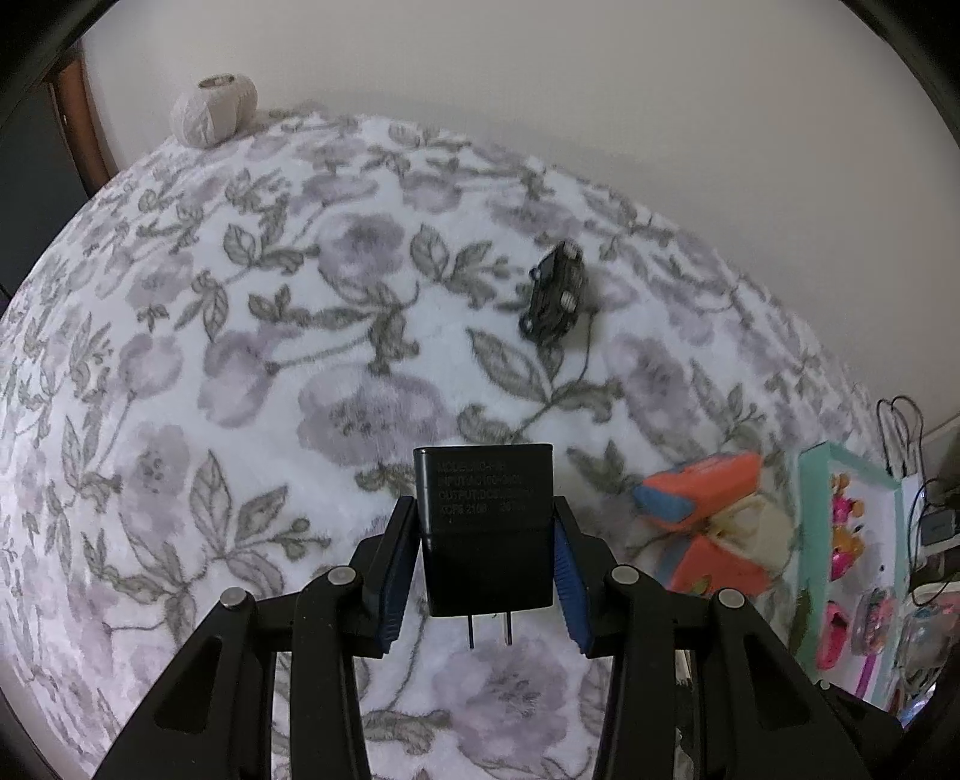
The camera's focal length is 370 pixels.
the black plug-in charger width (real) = 3.8 centimetres
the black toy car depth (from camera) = 19.6 centimetres
